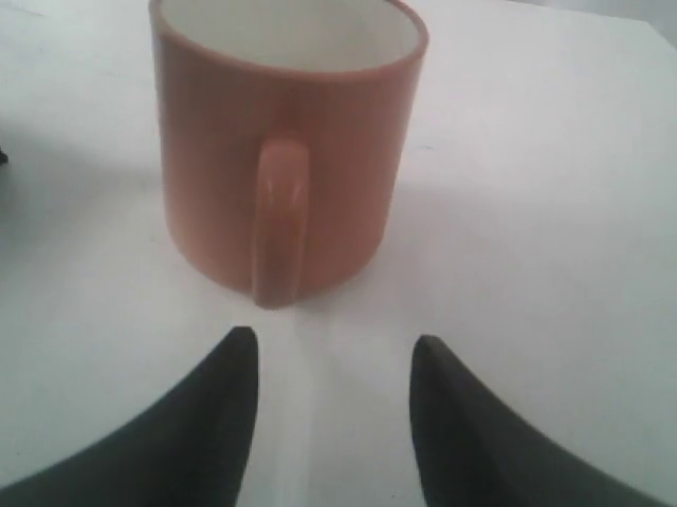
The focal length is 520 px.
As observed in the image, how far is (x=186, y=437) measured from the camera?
0.07m

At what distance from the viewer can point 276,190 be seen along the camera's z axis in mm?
140

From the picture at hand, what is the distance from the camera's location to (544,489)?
6.4 centimetres

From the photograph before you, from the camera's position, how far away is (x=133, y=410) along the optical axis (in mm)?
162

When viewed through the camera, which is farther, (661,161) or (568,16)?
(568,16)

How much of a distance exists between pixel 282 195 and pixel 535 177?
0.620ft

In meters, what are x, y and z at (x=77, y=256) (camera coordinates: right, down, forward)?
(-0.102, 0.009, 0.207)

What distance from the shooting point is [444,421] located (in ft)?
0.30

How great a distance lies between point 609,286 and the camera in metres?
0.23

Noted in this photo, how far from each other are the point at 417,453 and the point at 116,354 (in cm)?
11.2

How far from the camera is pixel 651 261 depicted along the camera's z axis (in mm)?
242

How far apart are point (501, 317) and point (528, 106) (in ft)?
0.63

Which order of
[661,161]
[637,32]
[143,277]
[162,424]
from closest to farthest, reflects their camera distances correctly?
[162,424] < [143,277] < [661,161] < [637,32]

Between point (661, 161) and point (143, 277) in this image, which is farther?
point (661, 161)

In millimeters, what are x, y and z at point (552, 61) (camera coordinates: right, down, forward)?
(167, -132, 408)

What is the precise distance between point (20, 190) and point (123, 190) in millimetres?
42

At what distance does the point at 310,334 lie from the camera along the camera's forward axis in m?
0.19

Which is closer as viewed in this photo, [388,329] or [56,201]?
[388,329]

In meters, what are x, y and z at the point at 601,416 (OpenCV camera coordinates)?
(0.090, 0.063, 0.179)

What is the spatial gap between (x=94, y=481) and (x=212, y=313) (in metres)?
0.13

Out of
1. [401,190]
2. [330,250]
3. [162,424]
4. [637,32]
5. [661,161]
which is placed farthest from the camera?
[637,32]

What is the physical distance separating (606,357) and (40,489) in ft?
0.64

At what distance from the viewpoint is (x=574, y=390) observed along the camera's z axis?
0.610 feet
